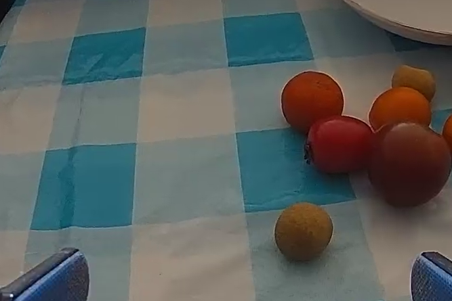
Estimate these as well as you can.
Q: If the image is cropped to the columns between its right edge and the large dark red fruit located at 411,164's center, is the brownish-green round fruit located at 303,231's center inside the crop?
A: no
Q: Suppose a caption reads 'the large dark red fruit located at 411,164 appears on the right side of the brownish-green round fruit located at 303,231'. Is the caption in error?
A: no
